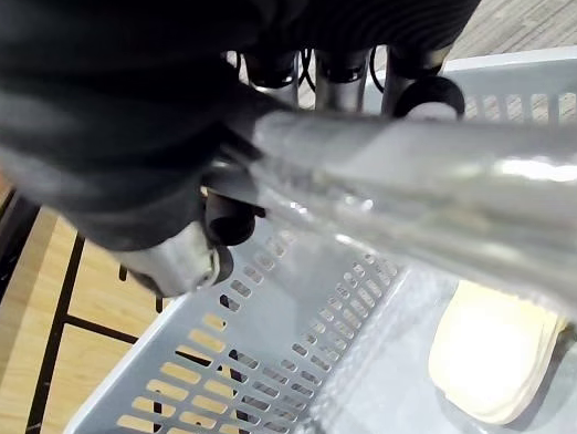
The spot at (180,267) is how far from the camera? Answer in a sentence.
That's 9.2 centimetres.
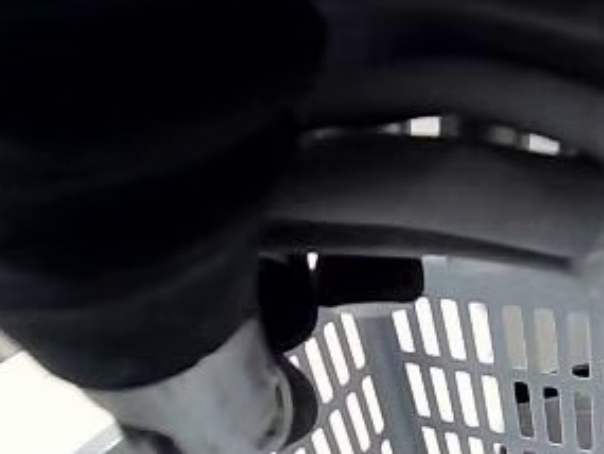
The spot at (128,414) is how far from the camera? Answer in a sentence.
That's 8.8 centimetres.
